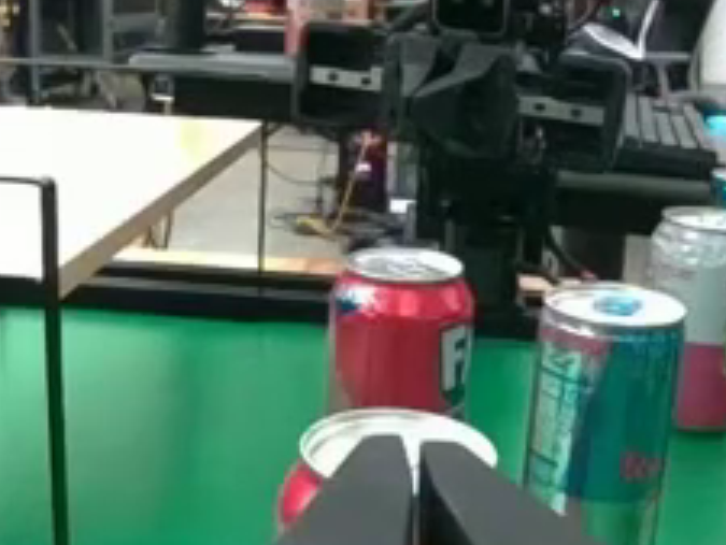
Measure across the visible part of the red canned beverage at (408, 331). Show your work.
Actual size ≈ 6.3 cm
Opposite edges: (329, 329), (471, 333)
Size in pixels = sqrt((471 - 329)^2 + (333 - 329)^2) = 142 px
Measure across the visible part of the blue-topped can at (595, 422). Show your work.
Actual size ≈ 5.1 cm
Opposite edges: (529, 414), (670, 431)
Size in pixels = sqrt((670 - 529)^2 + (431 - 414)^2) = 142 px
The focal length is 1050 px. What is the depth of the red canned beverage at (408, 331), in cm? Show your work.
Distance = focal length * actual size / size in pixels = 1050 * 6.3 / 142 = 46.6 cm
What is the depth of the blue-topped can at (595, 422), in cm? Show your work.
Distance = focal length * actual size / size in pixels = 1050 * 5.1 / 142 = 37.7 cm
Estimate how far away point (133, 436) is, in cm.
57.8
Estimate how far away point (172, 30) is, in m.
1.252
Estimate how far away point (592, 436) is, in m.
0.379
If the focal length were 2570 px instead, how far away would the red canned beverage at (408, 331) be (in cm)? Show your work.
Distance = focal length * actual size / size in pixels = 2570 * 6.3 / 142 = 114.0 cm
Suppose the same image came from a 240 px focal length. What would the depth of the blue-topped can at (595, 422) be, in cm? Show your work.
Distance = focal length * actual size / size in pixels = 240 * 5.1 / 142 = 8.6 cm
